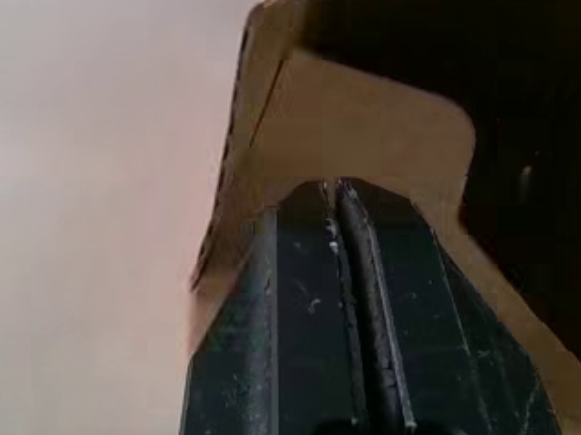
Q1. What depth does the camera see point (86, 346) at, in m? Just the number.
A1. 0.150

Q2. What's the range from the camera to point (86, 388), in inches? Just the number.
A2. 5.7

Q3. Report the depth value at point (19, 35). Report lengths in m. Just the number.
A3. 0.188

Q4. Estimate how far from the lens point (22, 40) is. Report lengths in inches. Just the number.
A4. 7.4

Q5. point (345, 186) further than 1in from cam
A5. Yes

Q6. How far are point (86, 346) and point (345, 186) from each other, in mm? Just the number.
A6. 86

